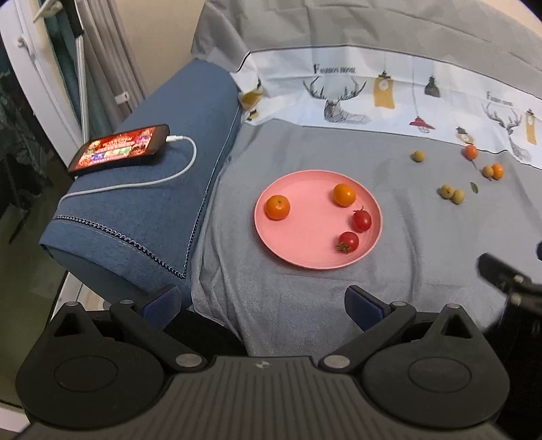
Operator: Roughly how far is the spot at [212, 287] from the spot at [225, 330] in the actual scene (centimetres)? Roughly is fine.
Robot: Roughly 6 cm
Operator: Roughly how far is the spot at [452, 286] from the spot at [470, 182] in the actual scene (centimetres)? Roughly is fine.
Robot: Roughly 28 cm
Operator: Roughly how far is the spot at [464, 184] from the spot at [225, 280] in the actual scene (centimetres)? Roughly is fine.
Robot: Roughly 52 cm
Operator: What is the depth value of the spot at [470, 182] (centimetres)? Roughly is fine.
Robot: Roughly 41 cm
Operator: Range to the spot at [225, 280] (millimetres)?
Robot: Roughly 327 mm
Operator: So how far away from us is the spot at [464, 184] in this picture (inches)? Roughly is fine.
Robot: Roughly 16 in
